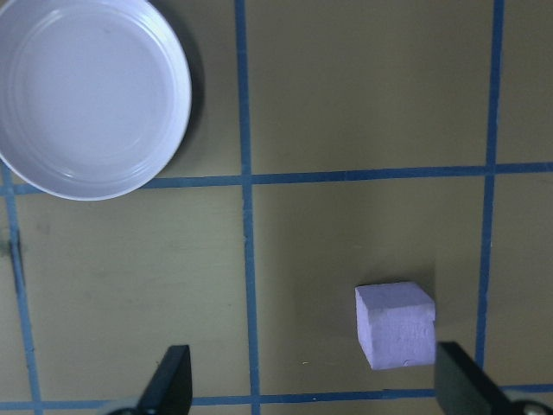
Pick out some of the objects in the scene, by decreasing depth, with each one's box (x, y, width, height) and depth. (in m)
white plate: [0, 0, 191, 200]; 0.384 m
pink cube: [355, 282, 80, 88]; 0.356 m

